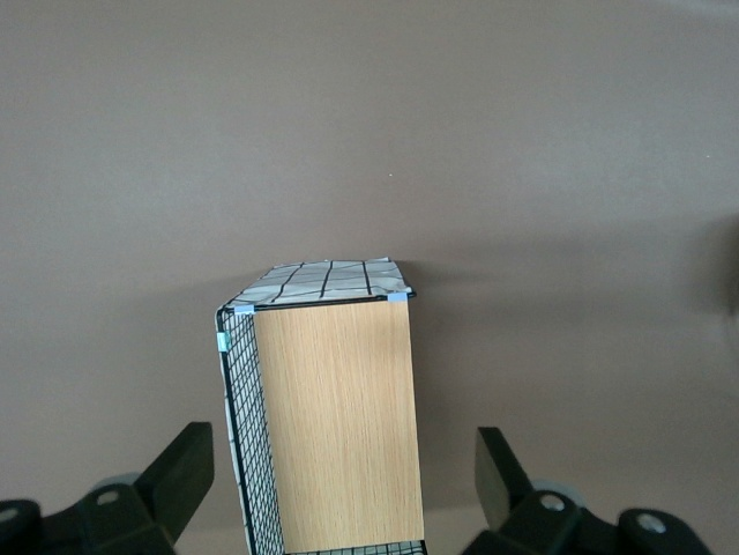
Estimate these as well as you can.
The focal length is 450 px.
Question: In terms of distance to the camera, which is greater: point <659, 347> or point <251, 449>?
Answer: point <659, 347>

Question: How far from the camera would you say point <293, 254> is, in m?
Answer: 0.56

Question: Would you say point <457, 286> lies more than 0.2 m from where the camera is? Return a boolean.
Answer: True

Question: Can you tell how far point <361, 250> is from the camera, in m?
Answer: 0.57

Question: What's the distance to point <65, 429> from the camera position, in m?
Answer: 0.58

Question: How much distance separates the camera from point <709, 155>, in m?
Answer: 0.56

